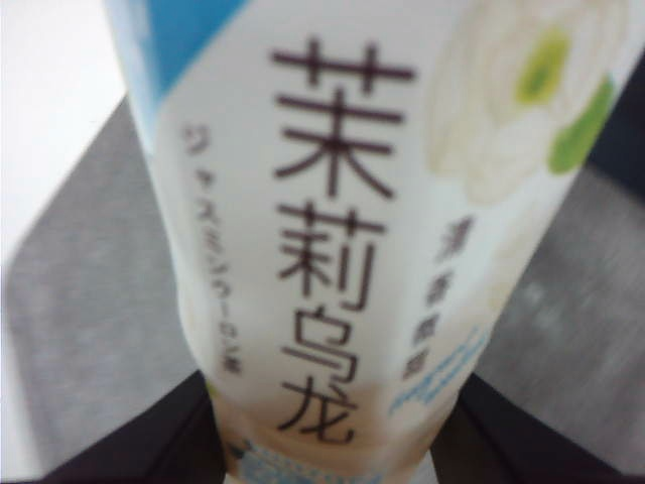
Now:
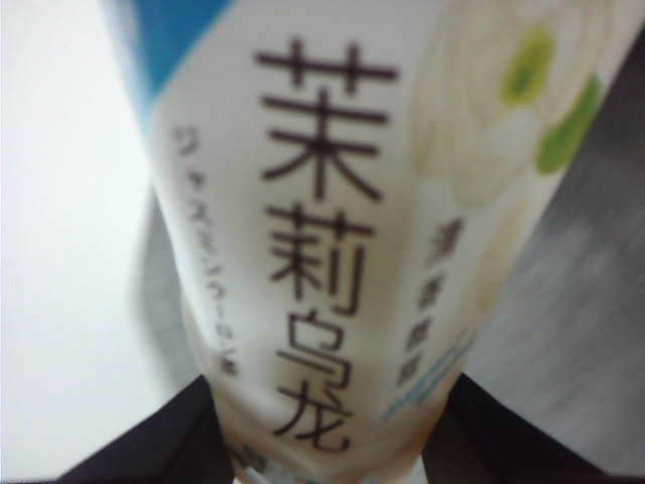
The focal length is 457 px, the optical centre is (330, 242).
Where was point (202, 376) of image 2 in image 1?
on the gripper
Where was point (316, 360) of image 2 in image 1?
moved
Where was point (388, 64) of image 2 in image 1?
moved
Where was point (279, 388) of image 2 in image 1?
moved
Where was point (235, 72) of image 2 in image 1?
moved
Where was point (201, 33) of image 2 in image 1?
moved
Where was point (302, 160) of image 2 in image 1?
moved
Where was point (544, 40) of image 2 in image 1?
moved
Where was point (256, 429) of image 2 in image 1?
moved
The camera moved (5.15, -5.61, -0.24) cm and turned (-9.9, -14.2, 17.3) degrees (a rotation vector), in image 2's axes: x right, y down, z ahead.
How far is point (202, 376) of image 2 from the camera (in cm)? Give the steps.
In image 1: it moves with the camera, so can't triangulate
Depth by eye ≈ 9.8 cm
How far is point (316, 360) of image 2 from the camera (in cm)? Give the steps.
In image 1: it moved, so can't triangulate
Depth by eye ≈ 6.4 cm
